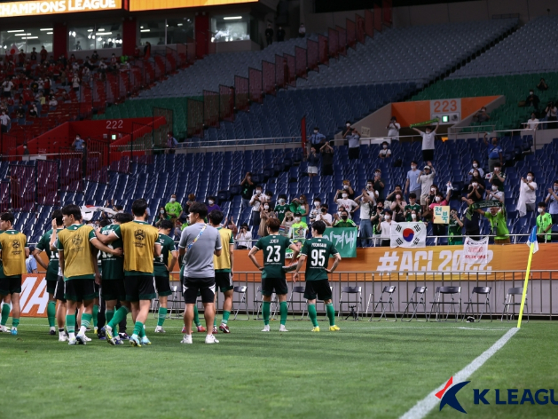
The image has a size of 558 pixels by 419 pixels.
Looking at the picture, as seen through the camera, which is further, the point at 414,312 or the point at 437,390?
the point at 414,312

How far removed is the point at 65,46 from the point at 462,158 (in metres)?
30.6

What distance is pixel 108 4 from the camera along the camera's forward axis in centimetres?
4752

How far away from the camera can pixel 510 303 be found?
18.8m

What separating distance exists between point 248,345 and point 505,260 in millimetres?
9897

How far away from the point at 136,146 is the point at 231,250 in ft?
66.2

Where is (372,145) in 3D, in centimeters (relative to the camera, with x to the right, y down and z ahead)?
(347, -239, 3083)

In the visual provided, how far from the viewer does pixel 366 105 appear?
1429 inches

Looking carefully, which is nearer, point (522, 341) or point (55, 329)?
point (522, 341)

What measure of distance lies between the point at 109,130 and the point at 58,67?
410 inches

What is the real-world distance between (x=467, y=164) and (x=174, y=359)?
62.1 ft

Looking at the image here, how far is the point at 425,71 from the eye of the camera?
3982cm

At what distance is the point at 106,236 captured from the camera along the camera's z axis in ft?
38.8

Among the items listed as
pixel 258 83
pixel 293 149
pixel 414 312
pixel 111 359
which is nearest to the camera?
pixel 111 359

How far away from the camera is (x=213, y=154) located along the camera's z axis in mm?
33021

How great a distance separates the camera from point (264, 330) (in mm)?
15092

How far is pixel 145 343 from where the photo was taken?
12.1 metres

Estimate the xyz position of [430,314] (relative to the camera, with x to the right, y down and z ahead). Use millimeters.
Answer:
(3635, 2520, 19880)

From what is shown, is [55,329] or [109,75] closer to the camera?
[55,329]

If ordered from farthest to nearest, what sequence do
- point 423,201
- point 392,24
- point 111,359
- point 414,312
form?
point 392,24 > point 423,201 > point 414,312 > point 111,359

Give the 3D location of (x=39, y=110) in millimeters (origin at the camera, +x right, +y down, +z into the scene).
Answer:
(-12478, -5153, 42848)

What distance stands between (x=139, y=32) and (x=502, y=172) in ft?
96.5

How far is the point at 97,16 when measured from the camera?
49439mm
